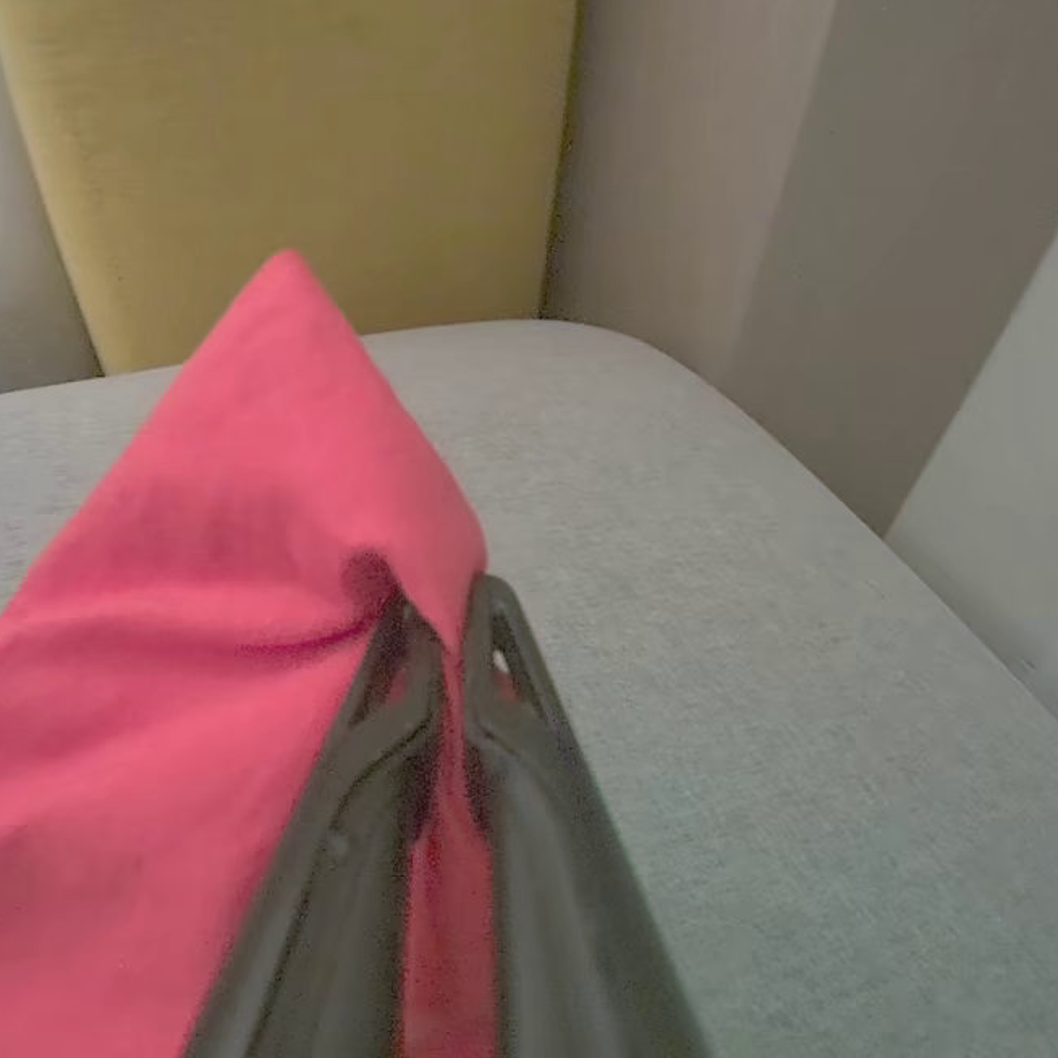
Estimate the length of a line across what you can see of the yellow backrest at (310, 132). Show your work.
Physical span ≈ 30.3 cm
Edge pixels: (23, 132), (560, 132)
Span in pixels = 560 - 23 = 537 px
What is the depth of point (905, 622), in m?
0.27
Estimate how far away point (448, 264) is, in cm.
51.1
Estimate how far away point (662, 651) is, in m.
0.26
